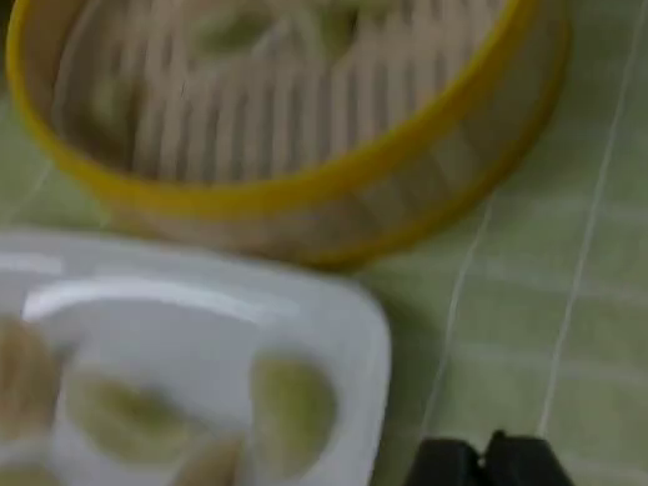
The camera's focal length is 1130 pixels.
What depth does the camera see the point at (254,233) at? It's about 48.8 cm away.
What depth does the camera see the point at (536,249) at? It's about 48.2 cm away.
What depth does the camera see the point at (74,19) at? It's about 59.5 cm away.
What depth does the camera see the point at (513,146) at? It's about 49.8 cm away.
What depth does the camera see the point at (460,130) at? It's about 46.4 cm away.
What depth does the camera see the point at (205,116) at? It's about 55.5 cm away.
